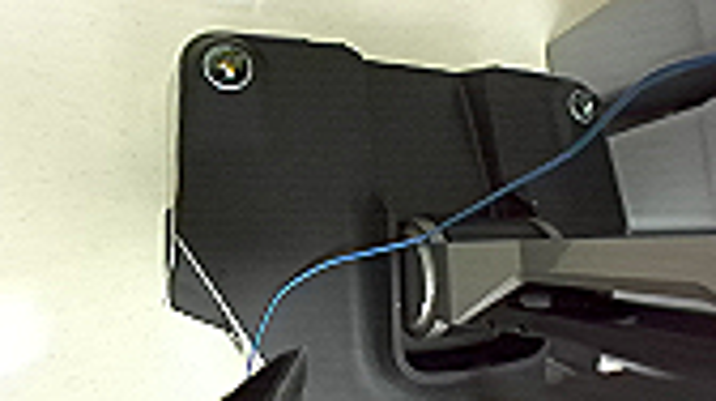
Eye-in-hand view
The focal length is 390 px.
Operator: Depth comparison between the spot at (x=100, y=275) and the spot at (x=249, y=181): which is farther? Use a full sentence.
Robot: From the camera's viewpoint, the farther of the spot at (x=100, y=275) and the spot at (x=249, y=181) is the spot at (x=100, y=275).
Operator: Determine whether the spot at (x=61, y=134) or the spot at (x=334, y=305) is closer to the camera. Use a full sentence.
Robot: Of the spot at (x=334, y=305) and the spot at (x=61, y=134), the one nearer the lens is the spot at (x=334, y=305).
Operator: closest to cam between the spot at (x=223, y=95) and the spot at (x=104, y=373)? Use a full sentence.
Robot: Measured from the camera, the closer of the spot at (x=223, y=95) and the spot at (x=104, y=373) is the spot at (x=223, y=95).
Operator: The spot at (x=449, y=117) closer than 1000 millimetres to the lens?
Robot: yes
Operator: In three-dimensional space, how far apart are the spot at (x=100, y=275) and the spot at (x=249, y=181)? Use a full sentence.
Robot: distance from the spot at (x=100, y=275) to the spot at (x=249, y=181) is roughly 388 millimetres
Operator: From the spot at (x=223, y=95), how far is the spot at (x=334, y=305)? Use a full sentence.
Robot: The direct distance between the spot at (x=223, y=95) and the spot at (x=334, y=305) works out to 266 millimetres.
